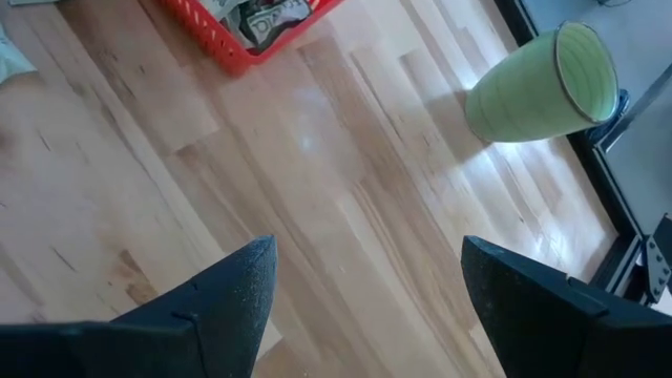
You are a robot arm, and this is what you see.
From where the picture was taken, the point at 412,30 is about thirty-four centimetres away.
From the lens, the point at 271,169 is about twenty-five centimetres away.
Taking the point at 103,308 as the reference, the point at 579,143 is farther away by twenty-three centimetres.
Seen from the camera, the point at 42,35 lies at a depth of twenty centimetres.
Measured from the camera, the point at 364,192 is twenty-eight centimetres away.
